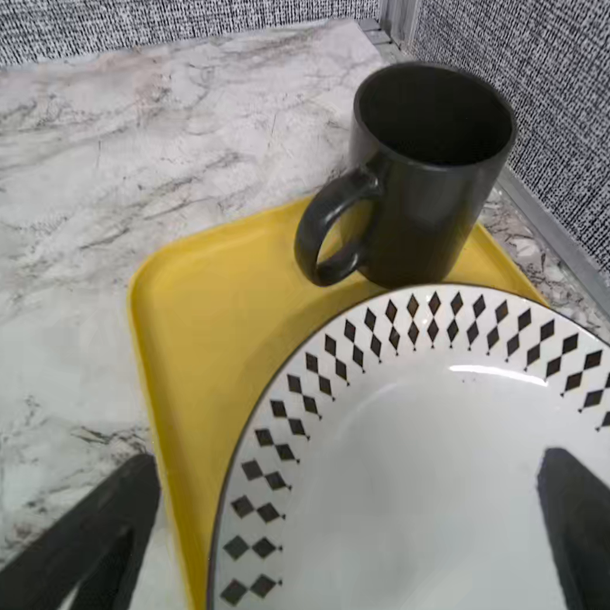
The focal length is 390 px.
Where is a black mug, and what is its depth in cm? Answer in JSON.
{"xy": [430, 176], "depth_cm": 17.8}
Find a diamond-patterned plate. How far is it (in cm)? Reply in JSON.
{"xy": [436, 463], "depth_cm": 18.5}
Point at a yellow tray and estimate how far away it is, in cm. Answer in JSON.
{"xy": [211, 305], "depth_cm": 23.3}
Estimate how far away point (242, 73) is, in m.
0.38
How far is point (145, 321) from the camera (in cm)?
22.2
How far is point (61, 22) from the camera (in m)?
0.36
